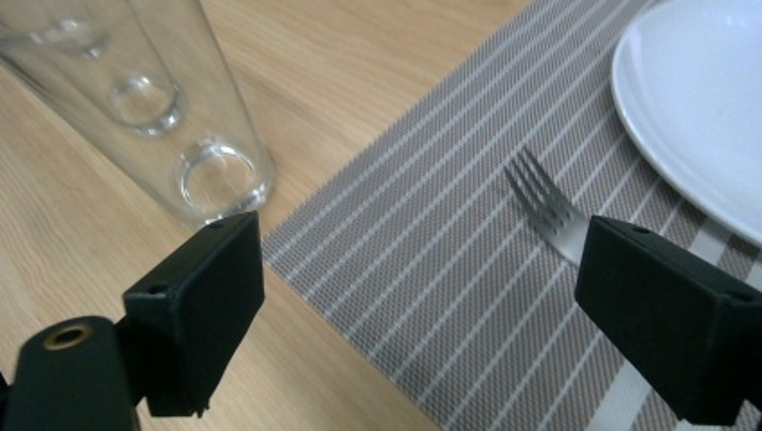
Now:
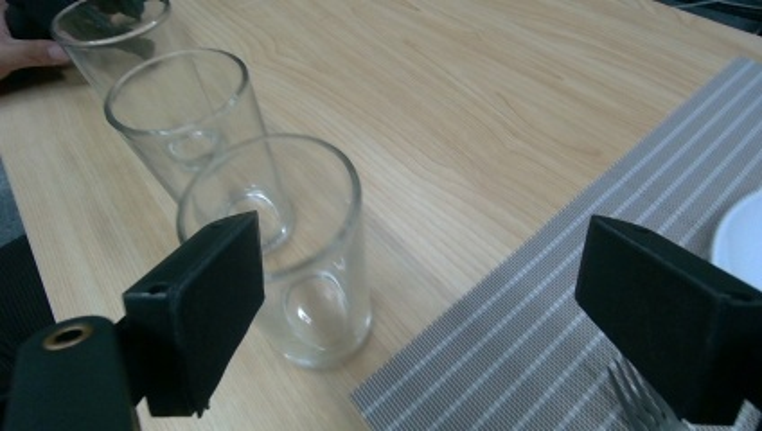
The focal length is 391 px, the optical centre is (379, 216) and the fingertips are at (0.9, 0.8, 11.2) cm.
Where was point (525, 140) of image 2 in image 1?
[432, 1]
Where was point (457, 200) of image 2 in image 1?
[361, 62]
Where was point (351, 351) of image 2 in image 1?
[252, 208]
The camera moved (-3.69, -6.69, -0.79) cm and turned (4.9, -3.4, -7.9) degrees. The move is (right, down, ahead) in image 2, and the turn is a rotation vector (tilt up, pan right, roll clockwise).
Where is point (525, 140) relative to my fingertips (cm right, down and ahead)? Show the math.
In image 1: (432, 1)
Lens distortion: small
Without the rotation = (432, 1) rotated by (-4.9, 3.4, 7.9) degrees = (479, 51)
Disparity in y = 51 − 140 = -89 px
Pixels from centre = 51 − 216 = -165 px
Depth = (focal length × move down − pixels from centre × move ahead) ÷ disparity = (391 × (-6.69) − (-165) × (-0.79)) ÷ (-89) = (-2615.79 − 130.35) ÷ (-89) = -2746.14 ÷ (-89) = 30.9 cm
Right of the camera = (x − centre x) × depth ÷ focal length = (525 − 379) × 30.9 ÷ 391 = 11.5 cm
Down from the camera = (y − centre y) × depth ÷ focal length = (140 − 216) × 30.9 ÷ 391 = -6.0 cm
From the fingertips = (right, down, depth) − fingertips = (11.5, -6.0, 30.9) − (0.9, 0.8, 11.2) = (10.6, -6.8, 19.7) cm
If I closed now, would that point be between the fingertips? no
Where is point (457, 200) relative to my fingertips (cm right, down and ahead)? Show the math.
In image 1: (361, 62)
Lens distortion: small
Without the rotation = (361, 62) rotated by (-4.9, 3.4, 7.9) degrees = (403, 100)
Disparity in y = 100 − 200 = -100 px
Pixels from centre = 100 − 216 = -116 px
Depth = (focal length × move down − pixels from centre × move ahead) ÷ disparity = (391 × (-6.69) − (-116) × (-0.79)) ÷ (-100) = (-2615.79 − 91.64) ÷ (-100) = -2707.43 ÷ (-100) = 27.1 cm
Right of the camera = (x − centre x) × depth ÷ focal length = (457 − 379) × 27.1 ÷ 391 = 5.4 cm
Down from the camera = (y − centre y) × depth ÷ focal length = (200 − 216) × 27.1 ÷ 391 = -1.1 cm
From the fingertips = (right, down, depth) − fingertips = (5.4, -1.1, 27.1) − (0.9, 0.8, 11.2) = (4.5, -1.9, 15.9) cm
If I closed now, would that point be between the fingertips? no
